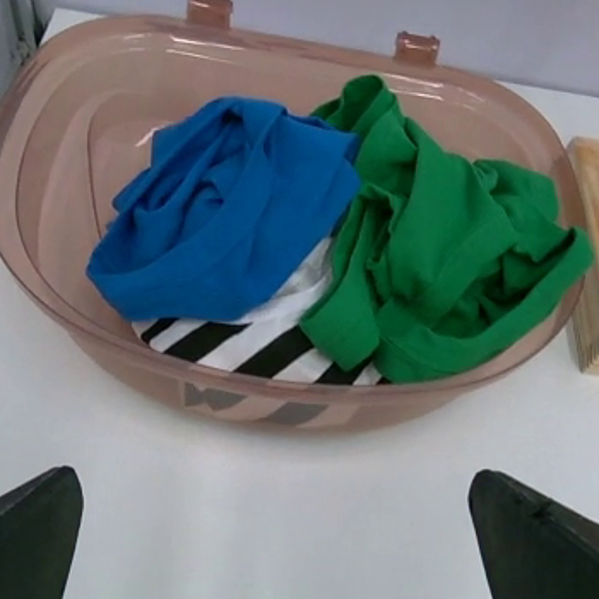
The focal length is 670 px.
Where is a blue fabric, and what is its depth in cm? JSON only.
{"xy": [247, 183], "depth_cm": 42.1}
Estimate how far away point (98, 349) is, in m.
0.411
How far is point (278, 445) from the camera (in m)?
0.485
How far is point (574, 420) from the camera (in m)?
0.530
